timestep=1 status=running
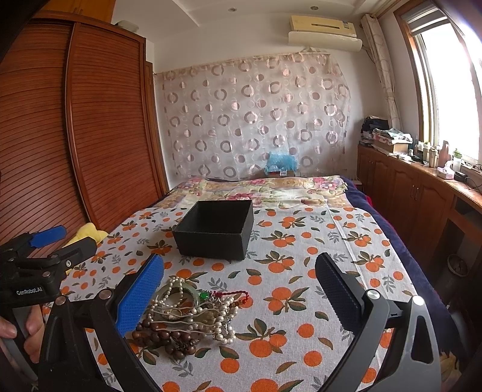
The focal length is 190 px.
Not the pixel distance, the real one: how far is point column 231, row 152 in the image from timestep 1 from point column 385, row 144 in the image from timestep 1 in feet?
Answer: 5.6
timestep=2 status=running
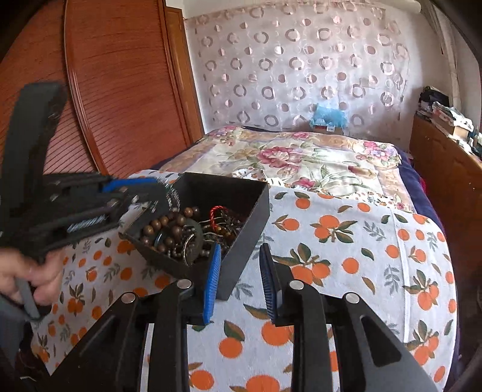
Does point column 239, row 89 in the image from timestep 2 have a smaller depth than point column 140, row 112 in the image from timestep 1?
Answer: no
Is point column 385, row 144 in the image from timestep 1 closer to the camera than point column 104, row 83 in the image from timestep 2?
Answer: no
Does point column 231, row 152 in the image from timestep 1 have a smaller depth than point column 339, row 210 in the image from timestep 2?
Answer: no
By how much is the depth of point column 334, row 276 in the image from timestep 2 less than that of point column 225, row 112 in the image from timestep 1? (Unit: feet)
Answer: 5.9
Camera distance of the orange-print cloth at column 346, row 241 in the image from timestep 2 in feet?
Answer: 0.6
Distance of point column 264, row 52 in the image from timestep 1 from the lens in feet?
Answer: 5.2
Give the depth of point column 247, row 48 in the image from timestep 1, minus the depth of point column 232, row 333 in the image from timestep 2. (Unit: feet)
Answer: 4.8
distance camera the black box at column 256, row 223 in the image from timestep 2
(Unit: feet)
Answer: 0.6
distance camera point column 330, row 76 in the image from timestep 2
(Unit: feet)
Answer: 4.4
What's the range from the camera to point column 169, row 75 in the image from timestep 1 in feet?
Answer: 6.0
